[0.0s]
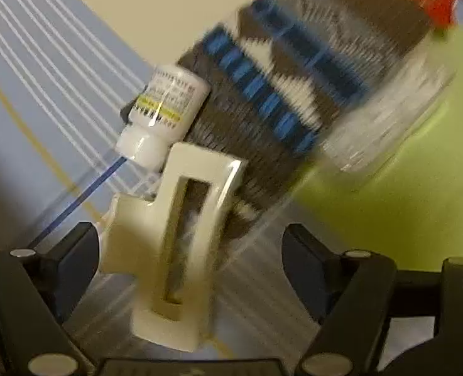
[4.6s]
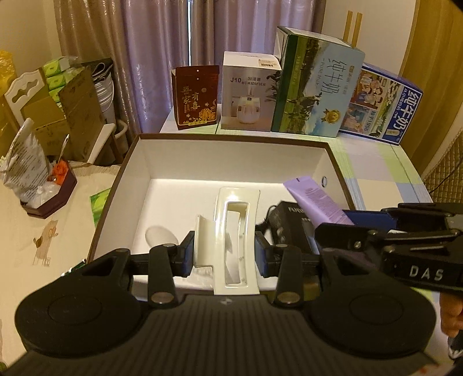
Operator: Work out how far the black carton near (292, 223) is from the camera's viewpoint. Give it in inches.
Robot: 12.0 inches
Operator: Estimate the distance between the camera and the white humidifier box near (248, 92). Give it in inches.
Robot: 18.4 inches
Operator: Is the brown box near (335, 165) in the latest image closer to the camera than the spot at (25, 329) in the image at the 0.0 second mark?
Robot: no
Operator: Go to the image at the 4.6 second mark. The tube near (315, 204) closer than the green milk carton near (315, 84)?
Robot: yes
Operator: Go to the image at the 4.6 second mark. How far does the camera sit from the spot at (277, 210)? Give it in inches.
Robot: 13.0 inches
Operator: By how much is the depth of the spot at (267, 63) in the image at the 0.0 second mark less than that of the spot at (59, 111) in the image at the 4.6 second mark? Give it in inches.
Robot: 18.8 inches
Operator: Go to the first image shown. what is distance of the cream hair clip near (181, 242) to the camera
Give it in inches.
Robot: 7.3 inches
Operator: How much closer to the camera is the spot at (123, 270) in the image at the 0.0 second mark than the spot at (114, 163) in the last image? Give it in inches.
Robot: 44.9 inches
